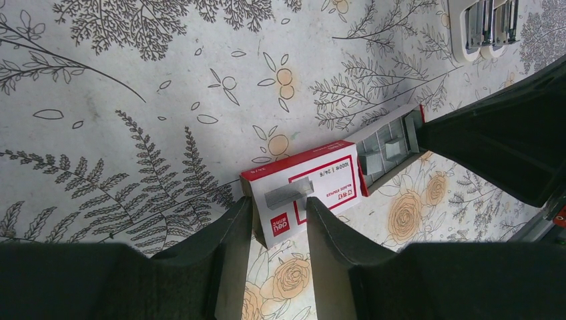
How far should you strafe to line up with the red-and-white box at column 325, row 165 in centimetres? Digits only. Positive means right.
2.4
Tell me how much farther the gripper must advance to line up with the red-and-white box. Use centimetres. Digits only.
1.8
